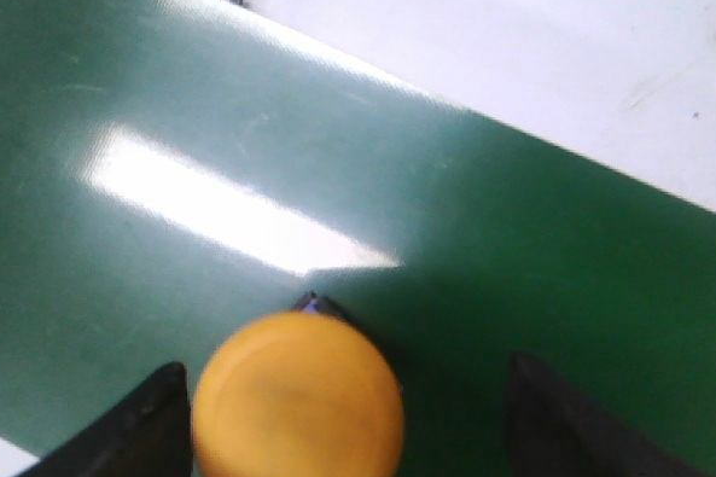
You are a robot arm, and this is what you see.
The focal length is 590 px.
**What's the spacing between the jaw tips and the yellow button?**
around 2.8 centimeters

